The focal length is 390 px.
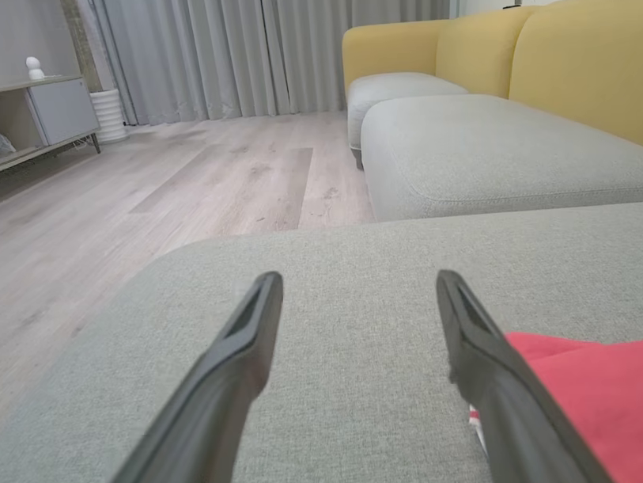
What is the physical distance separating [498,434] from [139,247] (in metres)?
1.44

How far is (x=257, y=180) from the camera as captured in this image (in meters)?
1.90

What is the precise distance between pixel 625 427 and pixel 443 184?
1.779ft

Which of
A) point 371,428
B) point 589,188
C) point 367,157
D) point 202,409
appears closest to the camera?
point 202,409

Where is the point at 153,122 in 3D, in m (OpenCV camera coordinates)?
(-1.535, -1.091, 3.705)

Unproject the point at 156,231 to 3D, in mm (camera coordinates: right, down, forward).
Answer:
(-595, -35, 1463)

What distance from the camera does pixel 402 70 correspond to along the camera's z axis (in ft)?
8.88

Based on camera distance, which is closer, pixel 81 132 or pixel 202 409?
pixel 202 409

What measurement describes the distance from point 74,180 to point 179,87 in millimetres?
1739

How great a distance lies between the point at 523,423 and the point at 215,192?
180.9 centimetres

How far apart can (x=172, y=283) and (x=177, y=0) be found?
3.65 m

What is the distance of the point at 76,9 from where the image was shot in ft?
9.05

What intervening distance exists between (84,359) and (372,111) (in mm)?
1341

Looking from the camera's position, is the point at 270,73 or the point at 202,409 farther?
the point at 270,73

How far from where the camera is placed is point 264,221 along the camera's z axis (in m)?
1.45

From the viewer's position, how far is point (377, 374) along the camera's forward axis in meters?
0.25

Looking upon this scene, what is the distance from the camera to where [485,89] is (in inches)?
68.18

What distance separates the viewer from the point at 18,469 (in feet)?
0.78

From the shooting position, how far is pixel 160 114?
12.022 ft

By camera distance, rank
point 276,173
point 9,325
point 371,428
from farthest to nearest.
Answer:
point 276,173 > point 9,325 > point 371,428

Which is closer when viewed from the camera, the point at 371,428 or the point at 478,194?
the point at 371,428

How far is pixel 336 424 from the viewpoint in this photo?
0.727 ft

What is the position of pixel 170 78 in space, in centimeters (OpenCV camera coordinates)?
(-131.8, -142.8, 354.0)
